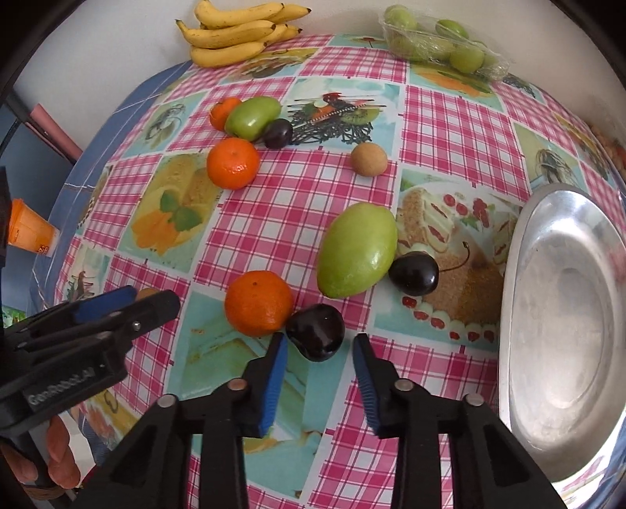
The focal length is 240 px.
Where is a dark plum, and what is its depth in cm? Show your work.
Position in the image: (316, 329)
Opposite edges: (296, 347), (340, 313)
Apparent size = sqrt((340 - 296)^2 + (347 - 313)^2) = 56 px
Physical size: about 2.8 cm
Depth = focal length * physical size / apparent size = 240 * 2.8 / 56 = 12.0 cm
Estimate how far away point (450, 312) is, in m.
0.128
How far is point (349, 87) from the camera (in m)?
0.193
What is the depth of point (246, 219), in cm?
16.5
